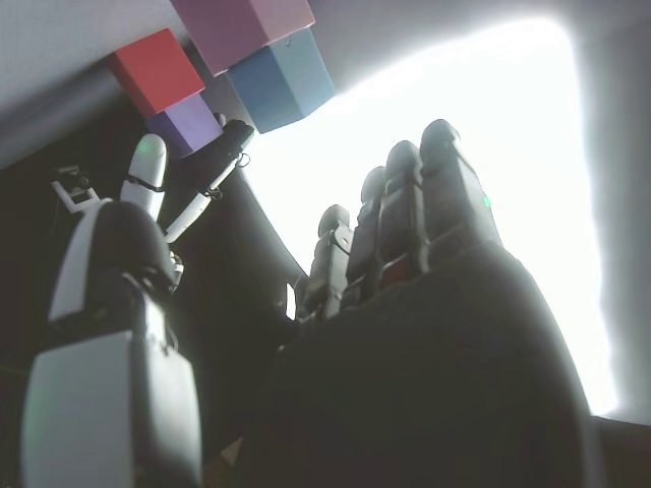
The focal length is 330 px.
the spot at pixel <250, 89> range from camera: 0.245 metres.
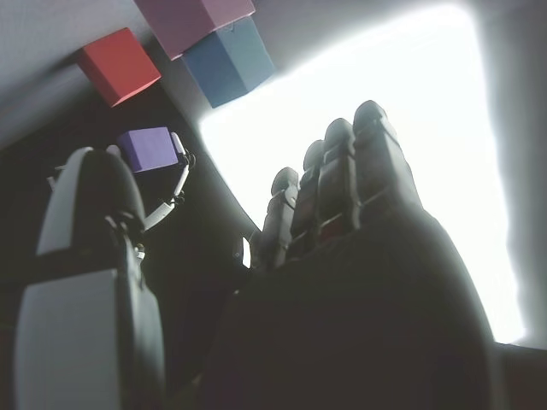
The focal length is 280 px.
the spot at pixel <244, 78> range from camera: 0.238 metres.
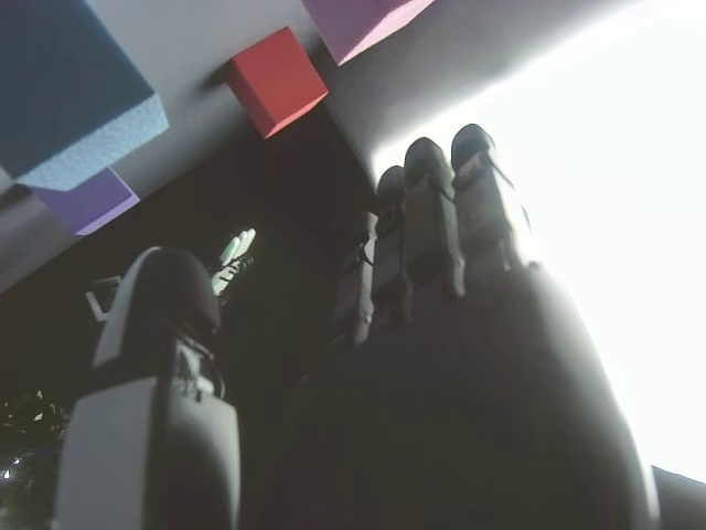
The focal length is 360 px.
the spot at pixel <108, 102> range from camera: 0.112 metres.
